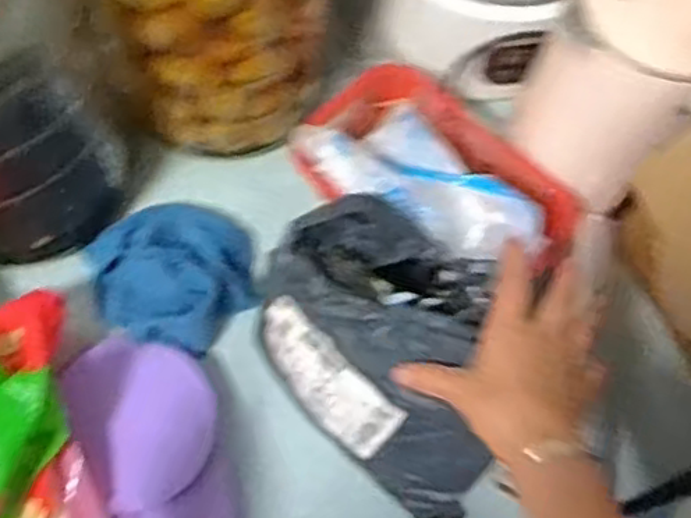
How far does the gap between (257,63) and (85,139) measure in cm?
15.4

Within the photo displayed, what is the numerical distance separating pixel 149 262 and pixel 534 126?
1.161 feet

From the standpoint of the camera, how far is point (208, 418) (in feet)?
2.212

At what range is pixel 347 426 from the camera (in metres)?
0.655

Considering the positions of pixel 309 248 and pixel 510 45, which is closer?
pixel 309 248

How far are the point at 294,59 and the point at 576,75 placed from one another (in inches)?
9.15

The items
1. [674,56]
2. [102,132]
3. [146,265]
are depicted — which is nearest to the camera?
[674,56]

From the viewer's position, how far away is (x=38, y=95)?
58.0 cm

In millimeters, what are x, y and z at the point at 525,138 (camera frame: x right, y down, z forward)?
(155, -107, 756)

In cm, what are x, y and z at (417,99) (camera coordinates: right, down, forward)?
(6.4, -14.8, 78.1)

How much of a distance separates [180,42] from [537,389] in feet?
1.192

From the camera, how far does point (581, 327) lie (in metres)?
0.580

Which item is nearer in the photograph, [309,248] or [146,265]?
[309,248]

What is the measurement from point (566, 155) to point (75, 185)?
0.414 meters

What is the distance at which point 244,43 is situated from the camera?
647 mm

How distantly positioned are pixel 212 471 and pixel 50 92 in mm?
320

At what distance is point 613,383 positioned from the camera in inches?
29.52

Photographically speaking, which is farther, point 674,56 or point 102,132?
point 102,132

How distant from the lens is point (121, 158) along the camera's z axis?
704 millimetres

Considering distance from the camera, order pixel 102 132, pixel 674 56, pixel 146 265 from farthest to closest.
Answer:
pixel 146 265
pixel 102 132
pixel 674 56

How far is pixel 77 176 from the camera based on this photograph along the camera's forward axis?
0.667m

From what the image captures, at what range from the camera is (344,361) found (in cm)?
62.8

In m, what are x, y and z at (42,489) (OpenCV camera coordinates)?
(-0.226, 0.171, 0.610)
